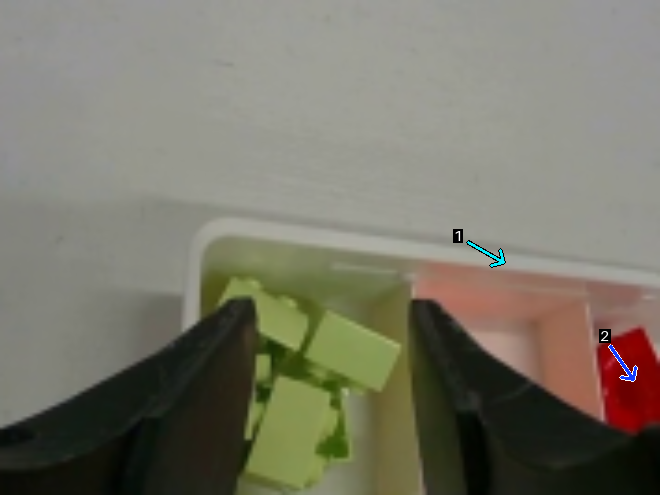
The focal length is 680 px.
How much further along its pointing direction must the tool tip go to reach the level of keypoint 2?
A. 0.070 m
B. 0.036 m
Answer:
A
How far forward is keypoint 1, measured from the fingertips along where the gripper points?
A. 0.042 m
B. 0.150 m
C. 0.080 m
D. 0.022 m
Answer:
C
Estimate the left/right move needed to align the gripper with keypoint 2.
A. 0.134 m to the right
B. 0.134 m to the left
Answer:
A
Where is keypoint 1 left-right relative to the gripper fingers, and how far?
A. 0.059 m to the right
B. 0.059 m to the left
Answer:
A
